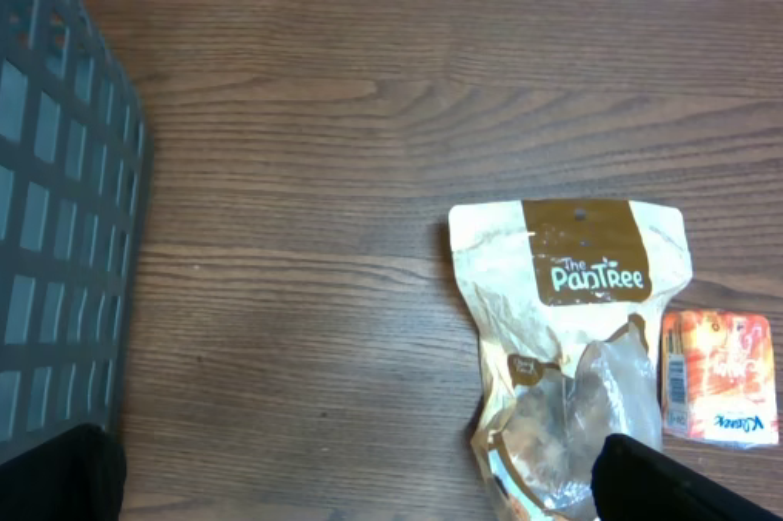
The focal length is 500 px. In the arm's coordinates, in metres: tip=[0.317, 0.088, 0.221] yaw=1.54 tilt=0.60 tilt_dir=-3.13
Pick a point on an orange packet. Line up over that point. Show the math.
Orange packet: pixel (715, 367)
Spot straight below the gripper: (362, 382)
Error right in the image ≈ 0.207 m
Error up in the image ≈ 0.010 m
Image right, in the arm's axes = (cos(yaw), sin(yaw)) = (cos(1.54), sin(1.54)) = (0.031, 1.000)
Image up, in the arm's axes = (-sin(yaw), cos(yaw)) = (-1.000, 0.031)
Move = error right · image right + error up · image up = 0.207 · (0.031, 1.000) + 0.010 · (-1.000, 0.031) = (-0.004, 0.207) m
Goal = tip + move = (0.317, 0.088) + (-0.004, 0.207) = (0.313, 0.295) m
Length of the move = √((-0.004)² + 0.207²) = 0.207 m
Lined up before moving (within 0.02 m)? 0.207 ≥ 0.02, so no
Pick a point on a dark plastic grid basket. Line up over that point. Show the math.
Dark plastic grid basket: pixel (6, 144)
Spot straight below the gripper: (362, 382)
Error right in the image ≈ -0.125 m
Error up in the image ≈ 0.091 m
Image right, in the arm's axes = (cos(yaw), sin(yaw)) = (cos(1.54), sin(1.54)) = (0.031, 1.000)
Image up, in the arm's axes = (-sin(yaw), cos(yaw)) = (-1.000, 0.031)
Move = error right · image right + error up · image up = -0.125 · (0.031, 1.000) + 0.091 · (-1.000, 0.031) = (-0.095, -0.122) m
Goal = tip + move = (0.317, 0.088) + (-0.095, -0.122) = (0.222, -0.034) m
Length of the move = √((-0.095)² + (-0.122)²) = 0.155 m
Lined up before moving (within 0.02 m)? 0.155 ≥ 0.02, so no
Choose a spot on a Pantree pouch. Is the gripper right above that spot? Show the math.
Pantree pouch: pixel (572, 267)
Spot straight below the gripper: (362, 382)
Error right in the image ≈ 0.118 m
Error up in the image ≈ 0.067 m
Image right, in the arm's axes = (cos(yaw), sin(yaw)) = (cos(1.54), sin(1.54)) = (0.031, 1.000)
Image up, in the arm's axes = (-sin(yaw), cos(yaw)) = (-1.000, 0.031)
Move = error right · image right + error up · image up = 0.118 · (0.031, 1.000) + 0.067 · (-1.000, 0.031) = (-0.063, 0.120) m
Goal = tip + move = (0.317, 0.088) + (-0.063, 0.120) = (0.254, 0.208) m
Length of the move = √((-0.063)² + 0.120²) = 0.136 m
Lined up (within 0.02 m)? 0.136 ≥ 0.02, so no
